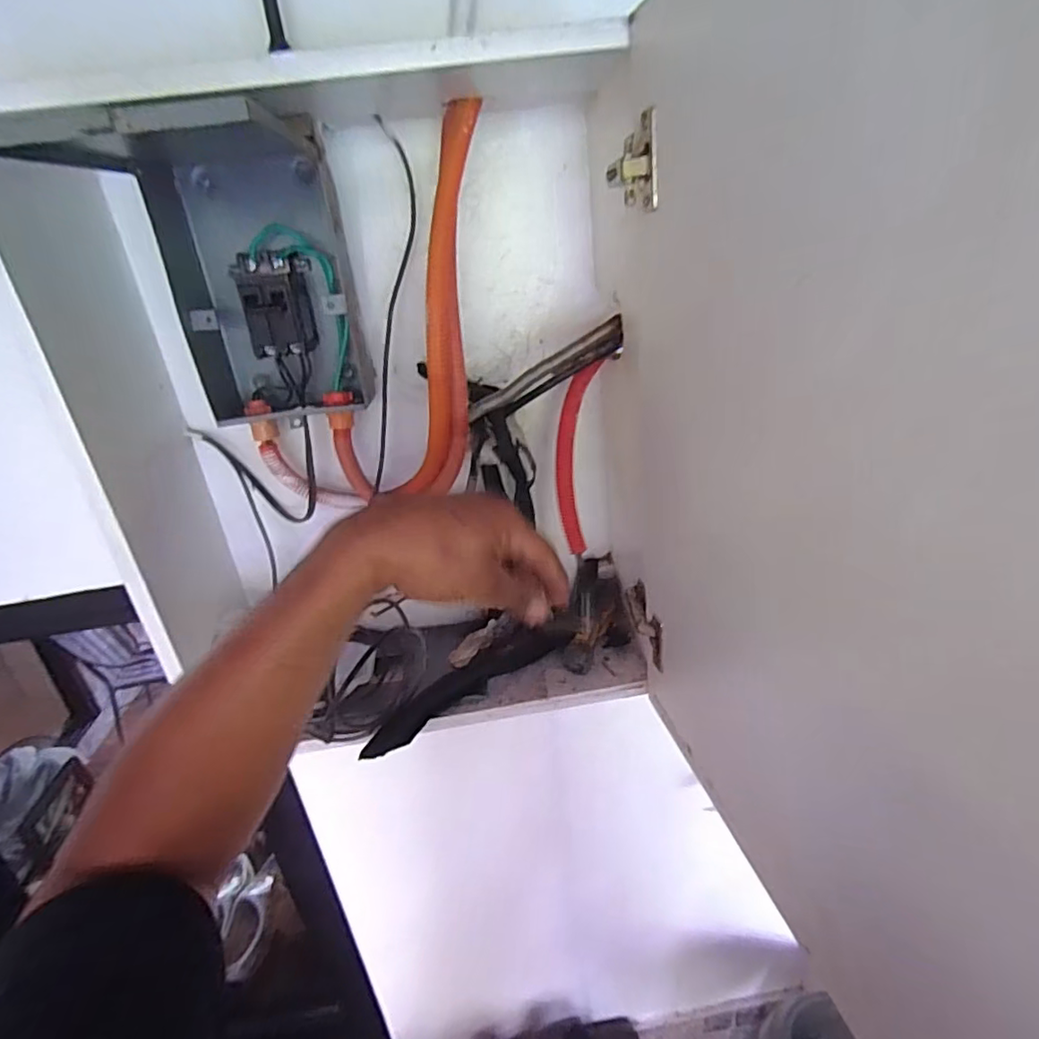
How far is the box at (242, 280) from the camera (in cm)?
58.3
